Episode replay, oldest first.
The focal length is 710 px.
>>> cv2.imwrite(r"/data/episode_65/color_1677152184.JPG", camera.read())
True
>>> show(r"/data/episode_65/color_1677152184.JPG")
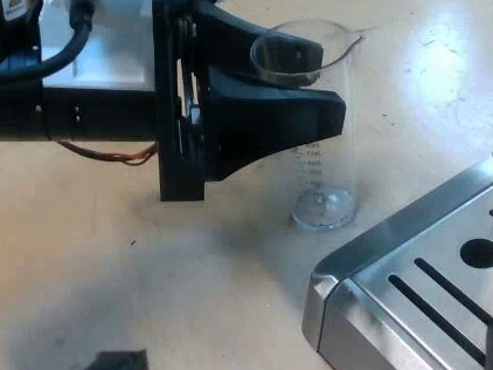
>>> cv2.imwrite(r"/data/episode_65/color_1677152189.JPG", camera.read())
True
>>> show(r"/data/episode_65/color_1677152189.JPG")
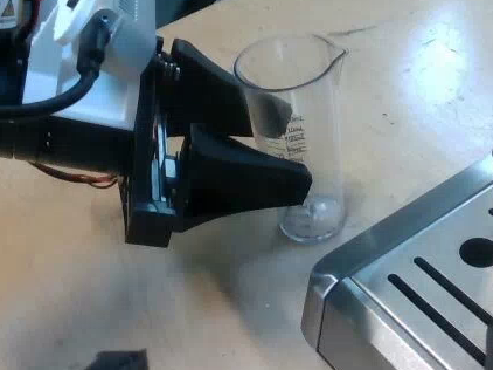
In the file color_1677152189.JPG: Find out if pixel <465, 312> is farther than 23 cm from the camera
Yep

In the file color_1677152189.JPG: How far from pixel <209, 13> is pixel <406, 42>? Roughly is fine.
19 cm

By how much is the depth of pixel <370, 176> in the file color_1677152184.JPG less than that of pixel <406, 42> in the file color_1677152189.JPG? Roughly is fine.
11 cm

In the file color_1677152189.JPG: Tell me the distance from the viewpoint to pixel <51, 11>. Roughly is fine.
32 cm

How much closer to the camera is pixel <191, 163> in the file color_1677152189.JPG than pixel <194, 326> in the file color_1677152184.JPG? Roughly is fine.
6 cm

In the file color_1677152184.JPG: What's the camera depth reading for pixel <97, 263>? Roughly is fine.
45 cm

